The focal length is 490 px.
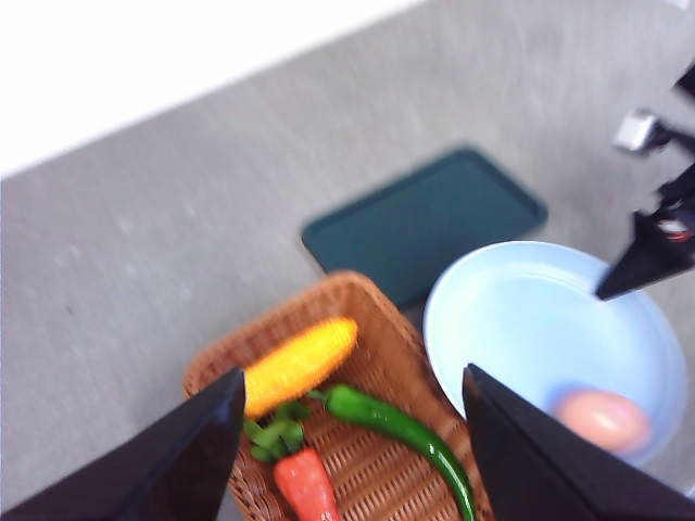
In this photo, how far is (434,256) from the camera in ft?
1.889

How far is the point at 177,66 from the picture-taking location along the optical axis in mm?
759

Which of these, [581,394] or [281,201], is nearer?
[581,394]

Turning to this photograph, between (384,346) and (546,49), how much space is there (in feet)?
2.066

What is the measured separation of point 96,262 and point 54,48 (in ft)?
0.956

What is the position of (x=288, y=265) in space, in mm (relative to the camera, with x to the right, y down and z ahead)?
(-87, 7, 587)

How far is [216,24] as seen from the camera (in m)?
0.752

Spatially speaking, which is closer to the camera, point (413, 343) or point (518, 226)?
point (413, 343)

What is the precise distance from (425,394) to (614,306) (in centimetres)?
21.4

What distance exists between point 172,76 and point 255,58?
0.142m

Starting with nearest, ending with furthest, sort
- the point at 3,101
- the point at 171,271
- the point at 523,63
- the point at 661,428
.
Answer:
1. the point at 661,428
2. the point at 171,271
3. the point at 3,101
4. the point at 523,63

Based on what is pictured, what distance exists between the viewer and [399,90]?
78.3 centimetres

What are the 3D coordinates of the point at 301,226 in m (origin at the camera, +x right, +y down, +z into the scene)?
(-0.076, -0.043, 0.624)

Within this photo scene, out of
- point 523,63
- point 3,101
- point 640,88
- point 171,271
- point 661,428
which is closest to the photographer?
point 661,428

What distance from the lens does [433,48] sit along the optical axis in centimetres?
84.9

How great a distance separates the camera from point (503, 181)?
643 mm

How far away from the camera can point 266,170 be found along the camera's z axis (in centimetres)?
69.0

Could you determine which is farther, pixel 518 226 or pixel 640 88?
pixel 640 88

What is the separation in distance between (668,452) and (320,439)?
30.6 centimetres

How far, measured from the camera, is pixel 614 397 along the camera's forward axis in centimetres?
42.6

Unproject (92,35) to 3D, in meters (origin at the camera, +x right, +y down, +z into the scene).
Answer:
(-0.358, -0.300, 0.661)

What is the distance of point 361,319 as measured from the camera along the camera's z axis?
49.5 cm

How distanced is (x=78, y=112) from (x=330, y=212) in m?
0.409
